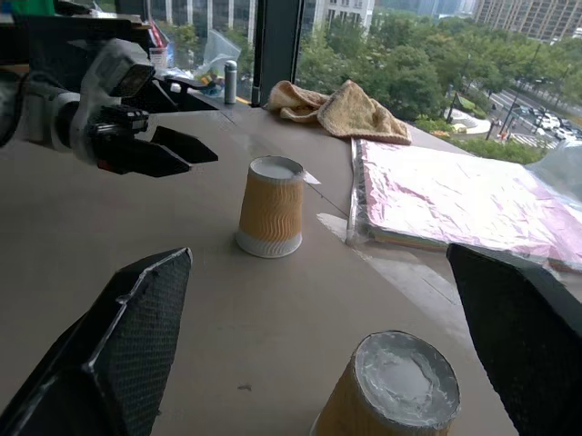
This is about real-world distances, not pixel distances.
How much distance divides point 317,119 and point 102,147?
0.465 m

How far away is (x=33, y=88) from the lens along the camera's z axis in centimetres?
32.6

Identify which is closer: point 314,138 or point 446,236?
point 446,236

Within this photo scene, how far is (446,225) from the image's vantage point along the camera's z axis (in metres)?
0.423

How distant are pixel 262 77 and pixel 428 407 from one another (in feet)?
3.485

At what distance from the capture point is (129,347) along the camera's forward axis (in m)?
0.066

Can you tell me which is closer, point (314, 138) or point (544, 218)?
point (544, 218)

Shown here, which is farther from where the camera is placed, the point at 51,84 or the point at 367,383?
the point at 51,84

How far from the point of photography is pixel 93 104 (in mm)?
325

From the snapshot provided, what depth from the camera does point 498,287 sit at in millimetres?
78

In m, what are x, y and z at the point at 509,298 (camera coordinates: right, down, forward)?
(0.047, 0.017, 0.074)

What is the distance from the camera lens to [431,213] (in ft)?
1.457

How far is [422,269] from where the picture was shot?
37.1 cm

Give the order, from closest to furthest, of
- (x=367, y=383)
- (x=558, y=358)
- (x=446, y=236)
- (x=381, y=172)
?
(x=558, y=358)
(x=367, y=383)
(x=446, y=236)
(x=381, y=172)

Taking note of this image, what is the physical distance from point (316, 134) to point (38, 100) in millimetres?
474

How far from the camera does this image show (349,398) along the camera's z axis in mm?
178

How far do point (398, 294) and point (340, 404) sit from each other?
17.2 centimetres

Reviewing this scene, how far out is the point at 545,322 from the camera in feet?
0.212

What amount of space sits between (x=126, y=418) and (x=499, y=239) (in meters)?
0.442

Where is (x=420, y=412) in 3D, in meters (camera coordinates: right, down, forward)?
(0.061, 0.089, 0.162)

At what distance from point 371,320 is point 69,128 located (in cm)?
32.2

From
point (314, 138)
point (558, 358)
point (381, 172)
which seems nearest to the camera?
point (558, 358)

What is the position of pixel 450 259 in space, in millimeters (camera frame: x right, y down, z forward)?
(47, 12, 101)
